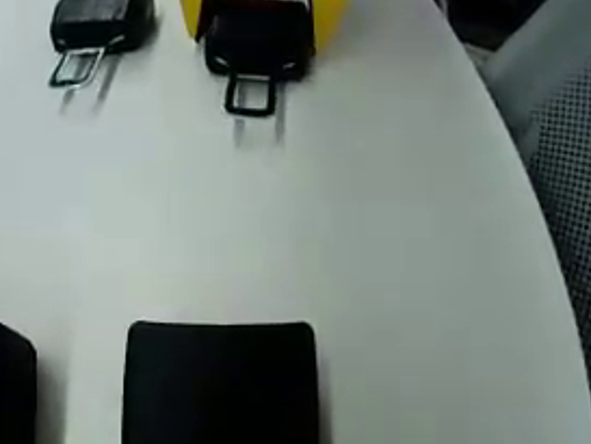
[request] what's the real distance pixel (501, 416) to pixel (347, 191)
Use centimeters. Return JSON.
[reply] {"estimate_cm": 10.3}
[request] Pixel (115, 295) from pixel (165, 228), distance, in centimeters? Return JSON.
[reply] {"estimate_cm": 3.1}
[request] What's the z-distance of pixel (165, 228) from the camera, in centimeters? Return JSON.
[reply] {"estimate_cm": 16.0}
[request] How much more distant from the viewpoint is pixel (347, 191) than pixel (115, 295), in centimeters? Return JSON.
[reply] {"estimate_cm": 4.0}
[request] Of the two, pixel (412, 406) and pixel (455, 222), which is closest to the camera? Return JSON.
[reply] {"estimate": "pixel (412, 406)"}
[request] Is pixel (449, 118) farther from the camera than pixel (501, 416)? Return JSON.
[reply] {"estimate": true}
